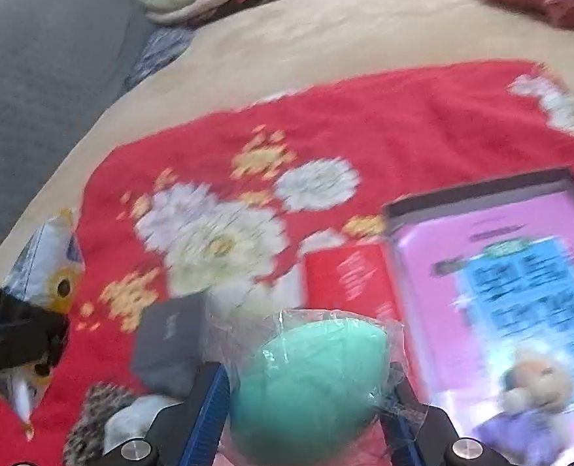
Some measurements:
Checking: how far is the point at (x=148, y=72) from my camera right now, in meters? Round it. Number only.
1.32
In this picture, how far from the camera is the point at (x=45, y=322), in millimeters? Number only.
153
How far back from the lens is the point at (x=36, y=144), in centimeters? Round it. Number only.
91
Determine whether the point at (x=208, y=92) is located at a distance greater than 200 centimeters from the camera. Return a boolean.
false
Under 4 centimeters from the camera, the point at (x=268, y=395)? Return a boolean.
false
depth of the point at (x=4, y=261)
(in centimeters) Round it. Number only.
65
